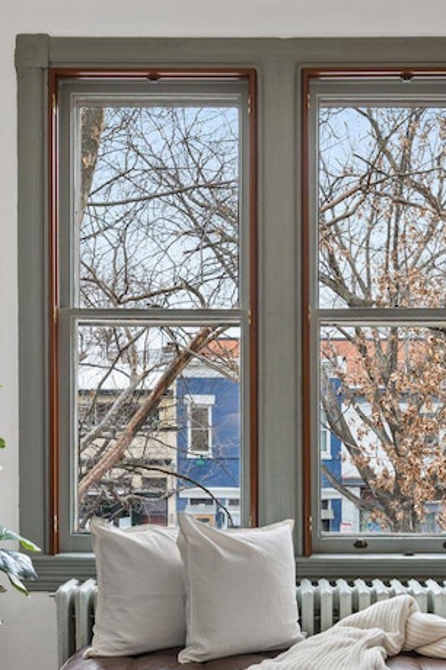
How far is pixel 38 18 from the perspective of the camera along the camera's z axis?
4.01 metres

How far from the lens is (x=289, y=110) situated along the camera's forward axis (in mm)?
3945

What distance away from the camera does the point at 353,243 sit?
401cm

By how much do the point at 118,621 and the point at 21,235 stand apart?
1.54 metres

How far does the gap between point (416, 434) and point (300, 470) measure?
18.9 inches

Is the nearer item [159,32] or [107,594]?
[107,594]

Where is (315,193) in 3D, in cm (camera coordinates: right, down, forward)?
(37, -55, 400)

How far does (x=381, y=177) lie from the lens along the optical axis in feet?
13.2

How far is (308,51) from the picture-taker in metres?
3.94

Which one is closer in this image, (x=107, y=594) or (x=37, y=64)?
(x=107, y=594)

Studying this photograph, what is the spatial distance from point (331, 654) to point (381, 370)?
4.27ft

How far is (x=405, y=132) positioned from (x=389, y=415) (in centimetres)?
112

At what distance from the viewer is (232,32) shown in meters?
3.98

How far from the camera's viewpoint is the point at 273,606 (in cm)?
328

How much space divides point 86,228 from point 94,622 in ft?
4.99

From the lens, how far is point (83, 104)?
13.4ft

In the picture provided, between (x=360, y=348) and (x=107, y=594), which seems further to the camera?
(x=360, y=348)

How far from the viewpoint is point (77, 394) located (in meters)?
4.03

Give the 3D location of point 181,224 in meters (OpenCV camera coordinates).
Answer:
(-0.16, -0.44, 4.04)

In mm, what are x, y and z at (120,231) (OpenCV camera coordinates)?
(-405, -408, 4051)

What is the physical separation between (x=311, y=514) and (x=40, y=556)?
3.47ft
